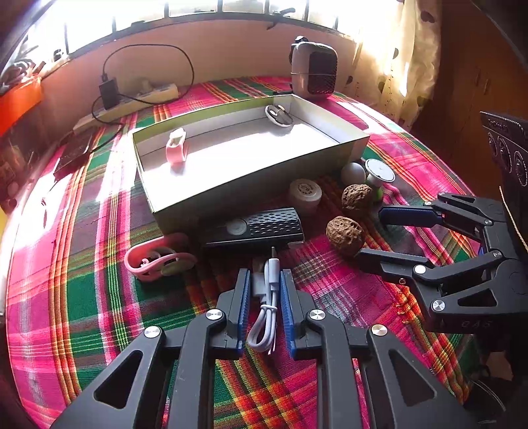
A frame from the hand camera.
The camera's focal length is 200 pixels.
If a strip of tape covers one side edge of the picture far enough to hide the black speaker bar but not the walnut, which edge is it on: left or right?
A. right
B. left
B. left

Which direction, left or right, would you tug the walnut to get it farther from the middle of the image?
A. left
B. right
B. right

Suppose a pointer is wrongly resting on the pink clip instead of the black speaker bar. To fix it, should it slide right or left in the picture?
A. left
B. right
B. right

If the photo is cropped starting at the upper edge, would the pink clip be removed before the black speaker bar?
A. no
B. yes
B. yes

